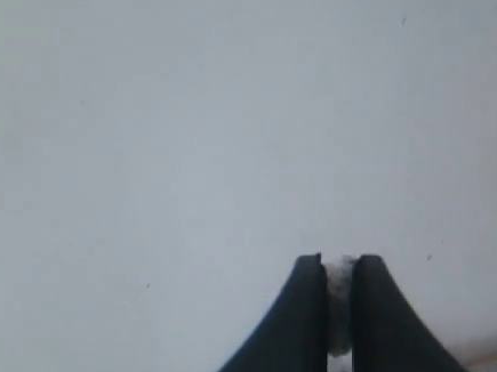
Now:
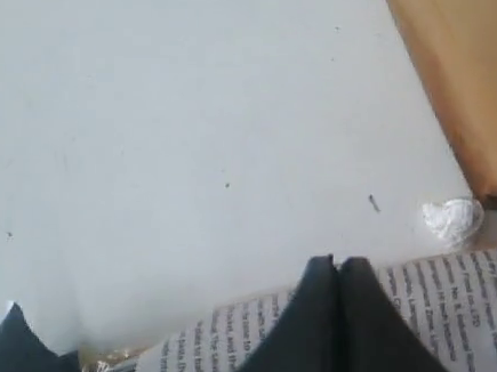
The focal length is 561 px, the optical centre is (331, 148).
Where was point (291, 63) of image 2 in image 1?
[465, 146]
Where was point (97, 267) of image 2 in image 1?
hidden
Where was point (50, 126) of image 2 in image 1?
[283, 212]
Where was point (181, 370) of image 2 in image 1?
out of view
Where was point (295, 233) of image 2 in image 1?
[483, 294]
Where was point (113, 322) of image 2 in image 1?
hidden
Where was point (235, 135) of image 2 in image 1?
[427, 215]
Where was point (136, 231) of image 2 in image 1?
hidden
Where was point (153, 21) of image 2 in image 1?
[342, 111]
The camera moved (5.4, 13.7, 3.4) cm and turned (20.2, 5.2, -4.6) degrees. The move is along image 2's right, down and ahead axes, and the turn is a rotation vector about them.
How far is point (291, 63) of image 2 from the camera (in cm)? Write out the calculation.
Match in image 1: (465, 146)
Lens distortion: small
With the camera's turn undone = (465, 146) rotated by (-20.2, -5.2, 4.6) degrees = (410, 360)
Disparity in y = 360 - 63 = 297 px
Pixels from centre = 360 - 148 = 212 px
Depth = (focal length * move down - pixels from centre * move ahead) / disparity = (561 * 13.7 - 212 * 3.4) / 297 = (7685.7 - 720.8) / 297 = 6964.9 / 297 = 23.5 cm
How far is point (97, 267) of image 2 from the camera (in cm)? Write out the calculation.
Match in image 1: hidden, so can't triangulate
Depth: about 20.1 cm
